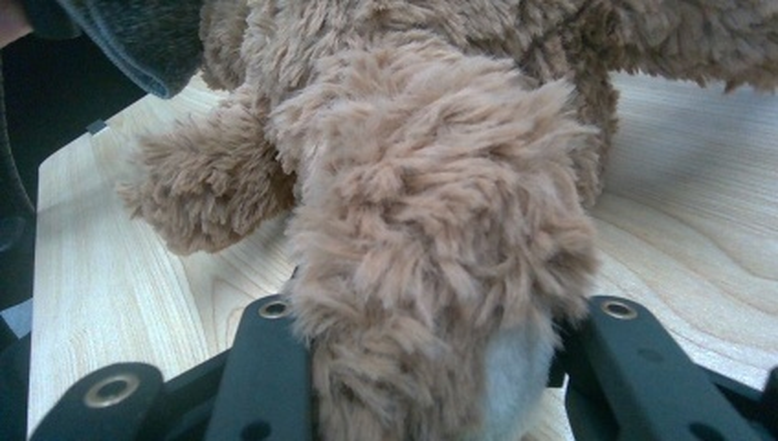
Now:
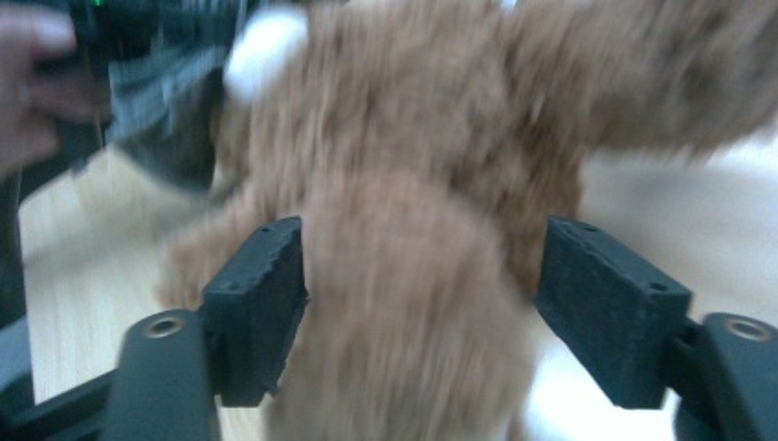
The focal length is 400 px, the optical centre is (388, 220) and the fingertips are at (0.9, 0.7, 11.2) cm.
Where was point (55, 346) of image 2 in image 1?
[56, 292]
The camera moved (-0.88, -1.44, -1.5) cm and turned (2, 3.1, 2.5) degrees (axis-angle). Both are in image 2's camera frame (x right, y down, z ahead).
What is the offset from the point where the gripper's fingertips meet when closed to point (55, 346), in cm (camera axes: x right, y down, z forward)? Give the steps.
Match in image 1: (56, 292)
Lens distortion: small
Without the rotation = (56, 292) rotated by (-2, -3.1, -2.5) degrees = (19, 326)
Parallax in x = 19 - 55 = -36 px
Pixels from centre = 19 - 388 = -369 px
Depth = (focal length * move right - pixels from centre * move ahead) / parallax = (400 * (-0.88) - (-369) * (-1.5)) / (-36) = (-352 - 553.5) / (-36) = -905.5 / (-36) = 25.2 cm
Right of the camera = (x - centre x) * depth / focal length = (55 - 388) * 25.2 / 400 = -21.0 cm
Down from the camera = (y - centre y) * depth / focal length = (346 - 220) * 25.2 / 400 = 7.9 cm
Offset = (right, down, depth) - fingertips = (-21.0, 7.9, 25.2) - (0.9, 0.7, 11.2) = (-21.9, 7.2, 14.0) cm
Would the fingertips close on that exact spot? no
